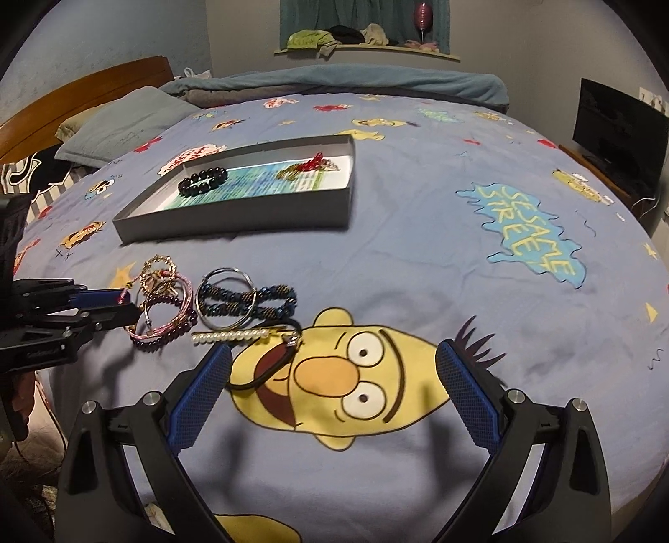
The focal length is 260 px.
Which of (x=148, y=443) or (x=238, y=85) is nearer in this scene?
(x=148, y=443)

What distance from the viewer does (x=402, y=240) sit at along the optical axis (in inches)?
8.08

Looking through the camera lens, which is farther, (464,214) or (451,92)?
(451,92)

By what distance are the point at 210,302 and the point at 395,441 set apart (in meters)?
0.156

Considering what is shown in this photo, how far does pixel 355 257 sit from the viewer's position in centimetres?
19.0

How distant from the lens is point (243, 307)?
0.559 feet

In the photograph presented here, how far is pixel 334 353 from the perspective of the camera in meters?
0.147

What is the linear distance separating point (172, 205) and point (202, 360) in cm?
30.6

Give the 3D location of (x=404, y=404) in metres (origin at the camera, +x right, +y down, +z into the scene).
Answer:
(0.040, 0.071, 0.123)

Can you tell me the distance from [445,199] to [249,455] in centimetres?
28.4

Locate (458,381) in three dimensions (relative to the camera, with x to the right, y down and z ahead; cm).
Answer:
(4.9, 4.2, 8.4)

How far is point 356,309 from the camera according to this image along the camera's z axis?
16.1 cm

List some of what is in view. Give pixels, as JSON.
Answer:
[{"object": "blue braided bracelet", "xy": [247, 297]}]

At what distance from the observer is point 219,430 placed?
4.81 inches

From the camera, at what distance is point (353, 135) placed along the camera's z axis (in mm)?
438

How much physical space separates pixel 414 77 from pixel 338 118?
680 mm

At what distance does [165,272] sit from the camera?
199 millimetres

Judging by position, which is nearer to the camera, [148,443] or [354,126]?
[148,443]
